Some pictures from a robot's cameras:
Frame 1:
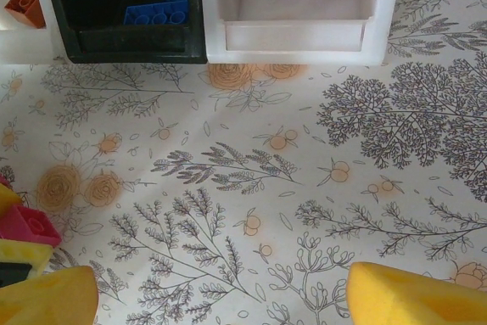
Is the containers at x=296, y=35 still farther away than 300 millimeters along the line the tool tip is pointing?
no
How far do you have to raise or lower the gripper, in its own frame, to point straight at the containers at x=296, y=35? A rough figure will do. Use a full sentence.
The gripper's vertical error to the containers at x=296, y=35, expressed in its own frame, is 51 millimeters up.
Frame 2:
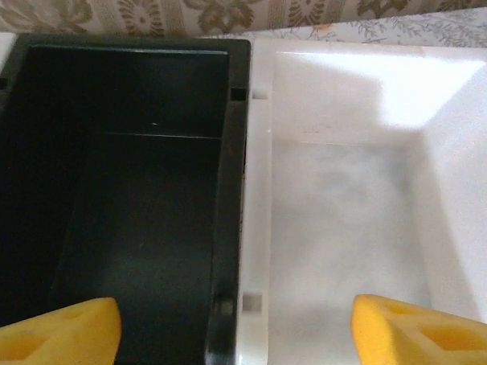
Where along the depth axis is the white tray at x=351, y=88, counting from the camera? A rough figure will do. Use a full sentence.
Looking through the camera, the white tray at x=351, y=88 is about 172 millimeters away.
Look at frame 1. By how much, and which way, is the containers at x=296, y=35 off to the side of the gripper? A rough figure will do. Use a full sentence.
Measured sideways from the fingers, the position of the containers at x=296, y=35 is 53 millimeters right.
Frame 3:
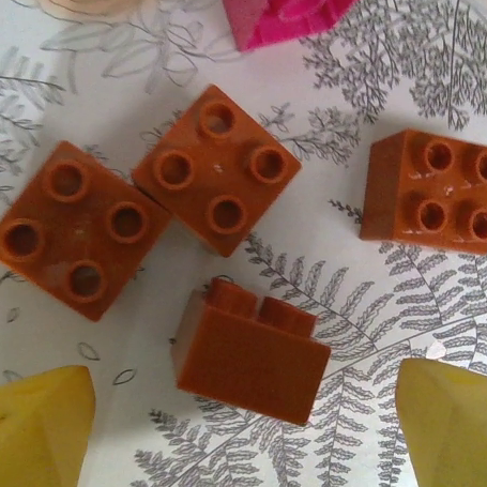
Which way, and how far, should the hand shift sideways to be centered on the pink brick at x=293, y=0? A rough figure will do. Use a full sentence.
For the fingers to line up with the pink brick at x=293, y=0, the hand should shift 12 millimeters right.
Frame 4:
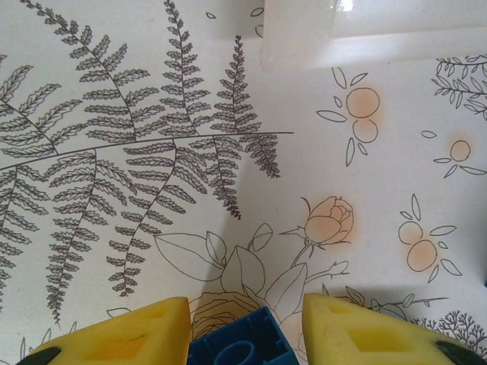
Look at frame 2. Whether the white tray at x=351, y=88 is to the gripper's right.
yes
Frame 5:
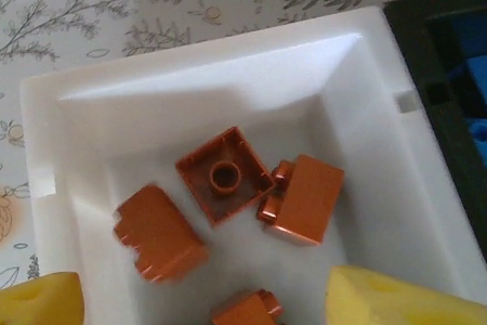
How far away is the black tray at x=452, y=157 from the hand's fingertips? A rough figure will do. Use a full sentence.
The gap between the jaw tips and the black tray at x=452, y=157 is about 85 millimeters.
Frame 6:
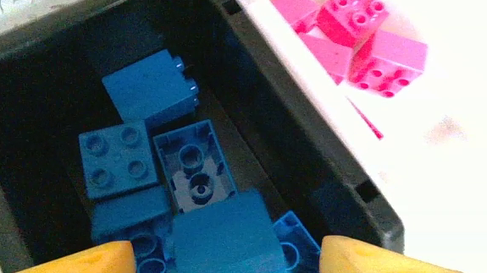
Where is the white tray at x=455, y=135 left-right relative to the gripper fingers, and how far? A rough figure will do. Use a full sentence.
The lateral offset of the white tray at x=455, y=135 from the gripper fingertips is 145 millimeters right.
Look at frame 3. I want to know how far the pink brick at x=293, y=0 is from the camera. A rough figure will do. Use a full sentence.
The camera sees the pink brick at x=293, y=0 at a depth of 104 millimeters.
